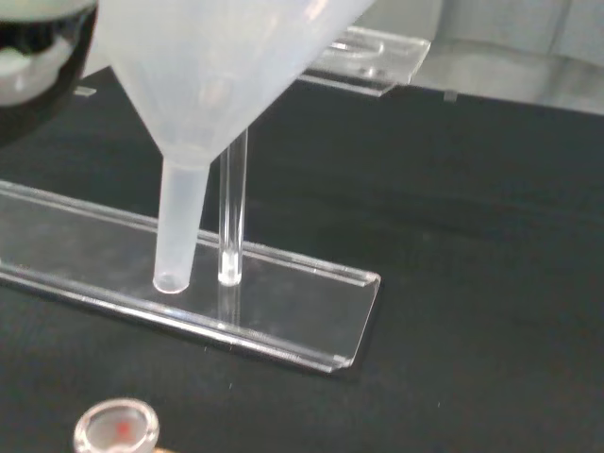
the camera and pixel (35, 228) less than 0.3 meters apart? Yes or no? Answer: no
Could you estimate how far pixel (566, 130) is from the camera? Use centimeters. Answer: It's roughly 73.8 centimeters from the lens.
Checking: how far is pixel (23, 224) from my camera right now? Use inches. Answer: 17.5 inches, roughly.
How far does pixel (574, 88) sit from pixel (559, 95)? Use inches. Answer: About 1.1 inches apart.
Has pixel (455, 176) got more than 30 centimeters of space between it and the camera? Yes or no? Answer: yes
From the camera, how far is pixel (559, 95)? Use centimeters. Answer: About 108.6 centimeters from the camera.
